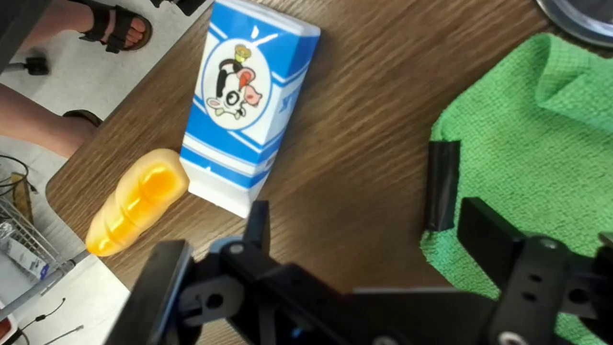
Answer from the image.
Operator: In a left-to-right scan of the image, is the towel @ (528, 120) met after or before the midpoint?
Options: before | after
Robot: after
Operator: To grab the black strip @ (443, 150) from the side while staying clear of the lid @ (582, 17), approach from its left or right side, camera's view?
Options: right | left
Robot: left
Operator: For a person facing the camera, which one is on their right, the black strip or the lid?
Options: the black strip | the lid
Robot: the black strip
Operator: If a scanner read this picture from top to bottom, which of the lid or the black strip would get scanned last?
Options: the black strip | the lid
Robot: the black strip
